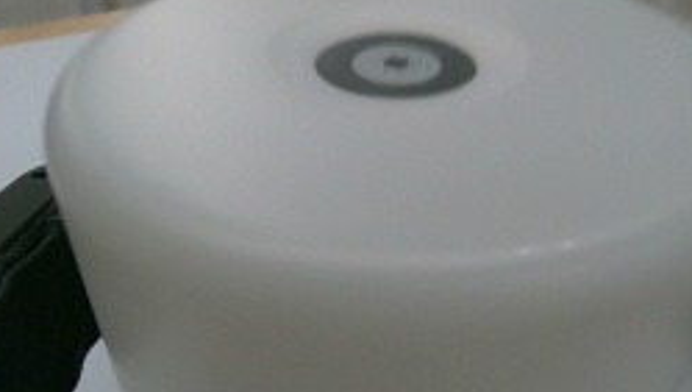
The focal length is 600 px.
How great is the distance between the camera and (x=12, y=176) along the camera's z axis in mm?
256

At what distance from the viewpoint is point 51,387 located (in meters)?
0.075

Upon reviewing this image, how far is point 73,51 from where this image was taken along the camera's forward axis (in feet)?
1.172

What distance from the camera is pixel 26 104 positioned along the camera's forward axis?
30.6 cm

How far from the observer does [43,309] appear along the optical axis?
0.071m
